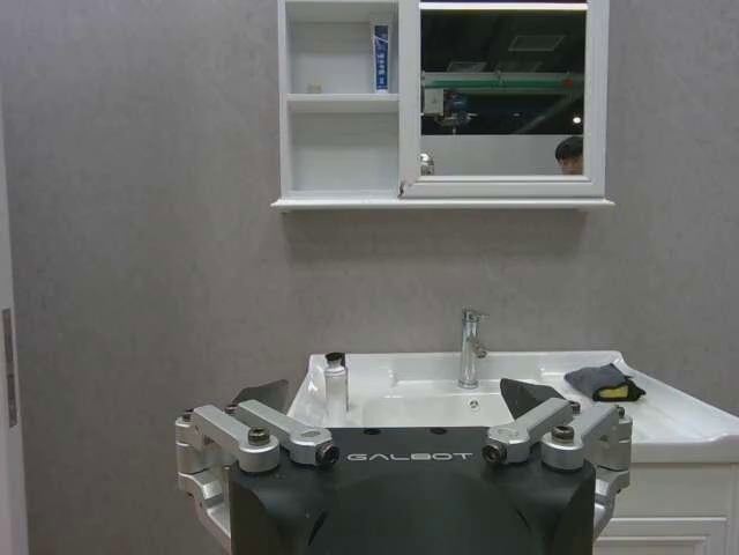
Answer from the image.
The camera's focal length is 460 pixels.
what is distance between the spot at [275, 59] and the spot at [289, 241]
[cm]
Roughly 44.9 cm in a straight line.
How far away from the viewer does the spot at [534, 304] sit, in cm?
117.3 cm or so.
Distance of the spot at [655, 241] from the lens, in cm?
The camera is 116.6 cm from the spot at [655, 241].
